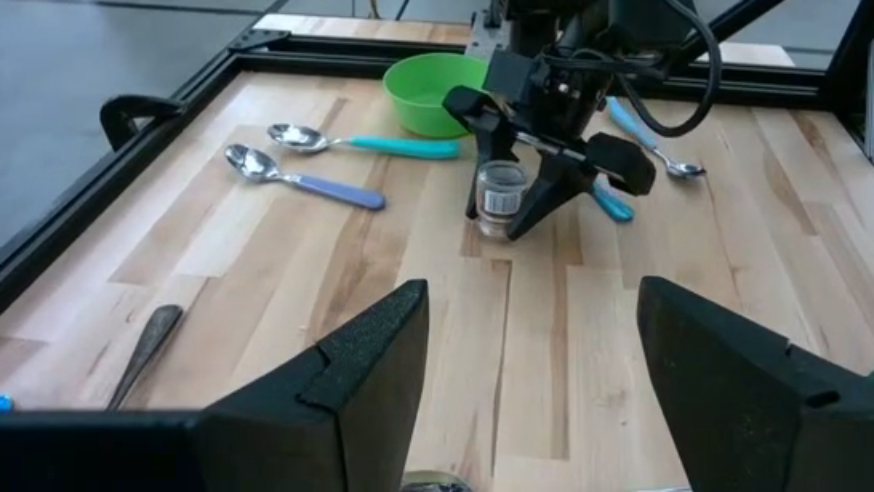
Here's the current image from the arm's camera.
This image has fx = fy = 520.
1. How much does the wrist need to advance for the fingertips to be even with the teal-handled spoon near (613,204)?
13.5 in
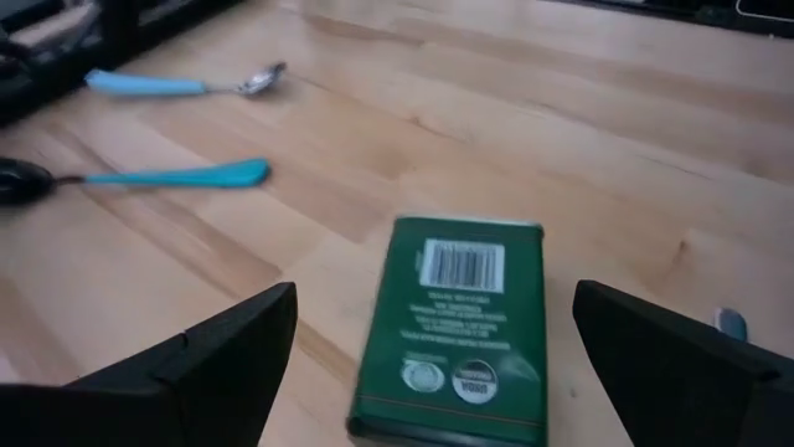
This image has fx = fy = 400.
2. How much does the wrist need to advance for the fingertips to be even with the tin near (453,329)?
0.5 in
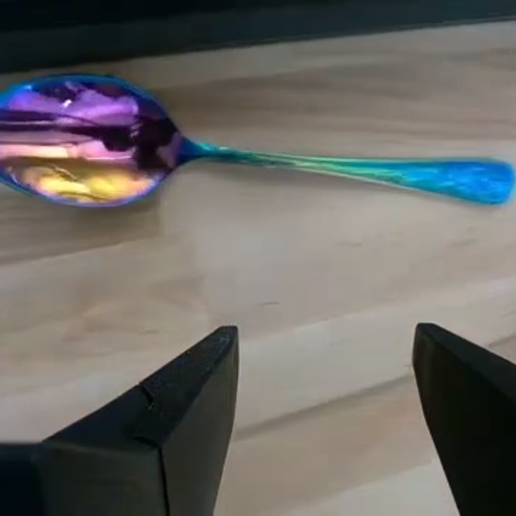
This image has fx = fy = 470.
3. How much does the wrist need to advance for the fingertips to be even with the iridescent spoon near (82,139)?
1.0 in
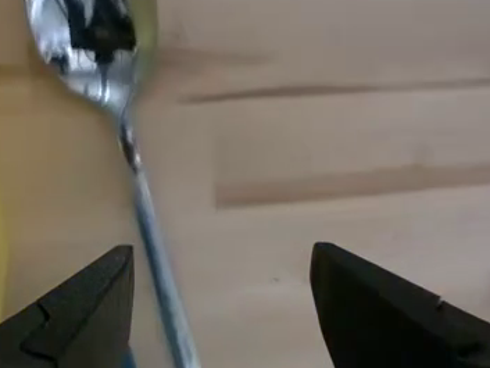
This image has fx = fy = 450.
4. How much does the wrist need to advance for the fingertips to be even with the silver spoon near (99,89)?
2.1 in
